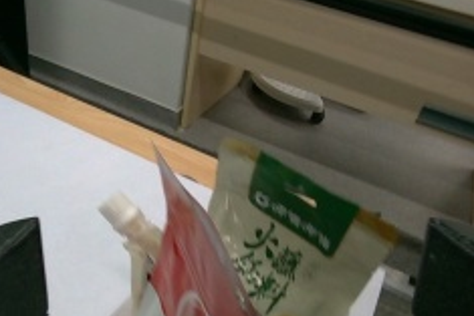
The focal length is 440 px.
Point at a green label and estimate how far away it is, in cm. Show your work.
Position in the image: (317, 214)
Endpoints: (253, 179), (345, 232)
Apparent size = sqrt((345 - 253)**2 + (232 - 179)**2) = 106 px
Physical size ~ 7.0 cm
Distance from the camera = focal length * physical size / apparent size = 440 * 7.0 / 106 = 29.1 cm
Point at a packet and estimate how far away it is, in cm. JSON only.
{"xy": [307, 244], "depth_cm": 29.9}
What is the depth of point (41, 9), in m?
1.76
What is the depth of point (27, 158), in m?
0.53
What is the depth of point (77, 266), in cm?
41.1
